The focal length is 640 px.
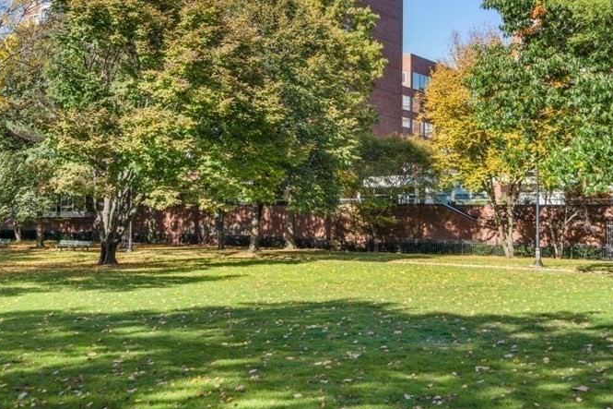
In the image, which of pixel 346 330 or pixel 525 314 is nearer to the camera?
pixel 346 330

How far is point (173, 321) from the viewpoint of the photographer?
37.1 ft

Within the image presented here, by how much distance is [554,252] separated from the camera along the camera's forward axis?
37031 mm

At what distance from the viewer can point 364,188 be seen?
40673 mm

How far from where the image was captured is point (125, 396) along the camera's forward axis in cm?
655

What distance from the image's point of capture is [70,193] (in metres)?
27.8

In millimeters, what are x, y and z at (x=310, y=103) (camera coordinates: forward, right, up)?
(30344, 148, 4769)

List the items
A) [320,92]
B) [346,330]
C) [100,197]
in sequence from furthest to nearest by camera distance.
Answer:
[320,92] → [100,197] → [346,330]

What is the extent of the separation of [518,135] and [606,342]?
2094 centimetres

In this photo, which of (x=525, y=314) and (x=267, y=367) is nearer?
(x=267, y=367)

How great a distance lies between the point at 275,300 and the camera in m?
14.9

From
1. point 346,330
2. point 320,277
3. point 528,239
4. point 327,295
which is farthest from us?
point 528,239

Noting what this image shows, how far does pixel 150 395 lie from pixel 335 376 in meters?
2.16

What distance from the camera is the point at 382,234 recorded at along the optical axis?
43.0 metres

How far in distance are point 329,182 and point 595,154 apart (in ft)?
50.2

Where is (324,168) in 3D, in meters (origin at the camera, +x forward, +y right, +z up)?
(32.05, 0.88, 1.80)

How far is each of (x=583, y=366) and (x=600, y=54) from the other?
48.6 ft

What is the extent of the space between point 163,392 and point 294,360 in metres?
2.13

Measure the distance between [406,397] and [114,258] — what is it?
850 inches

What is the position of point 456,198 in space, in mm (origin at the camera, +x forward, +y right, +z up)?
(46121, 10415, 420)

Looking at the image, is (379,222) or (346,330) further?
(379,222)

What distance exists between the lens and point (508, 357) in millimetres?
8702

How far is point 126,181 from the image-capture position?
23352mm
